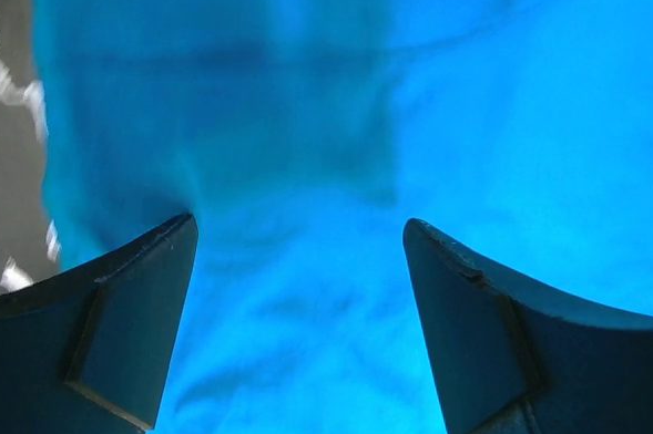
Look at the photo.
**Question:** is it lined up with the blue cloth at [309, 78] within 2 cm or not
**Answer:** no

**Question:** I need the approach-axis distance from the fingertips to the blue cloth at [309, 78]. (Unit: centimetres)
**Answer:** 3.1

